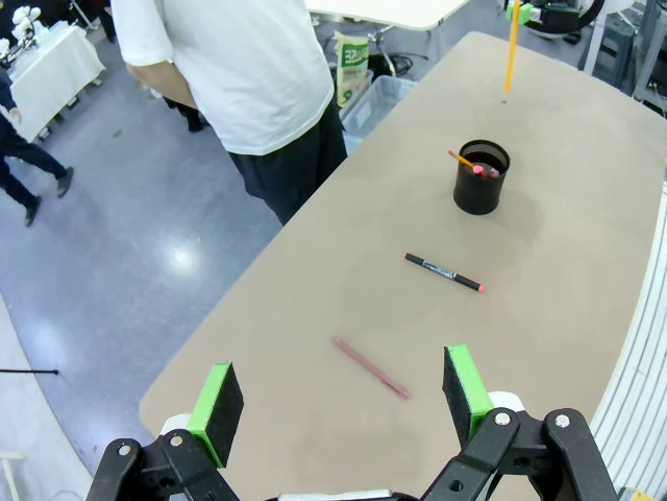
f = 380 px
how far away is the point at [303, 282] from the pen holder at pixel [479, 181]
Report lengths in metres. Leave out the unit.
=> 0.32
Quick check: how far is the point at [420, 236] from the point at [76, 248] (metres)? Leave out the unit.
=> 2.29
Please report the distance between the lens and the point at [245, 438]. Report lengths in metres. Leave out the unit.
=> 0.51
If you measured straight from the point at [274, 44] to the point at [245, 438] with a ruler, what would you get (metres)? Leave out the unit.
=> 0.74
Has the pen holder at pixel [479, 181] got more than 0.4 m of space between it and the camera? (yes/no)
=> Yes.
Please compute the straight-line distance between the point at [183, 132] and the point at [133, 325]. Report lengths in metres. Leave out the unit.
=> 1.34
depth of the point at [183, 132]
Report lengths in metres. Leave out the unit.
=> 2.33
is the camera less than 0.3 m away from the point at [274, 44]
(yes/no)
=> No.
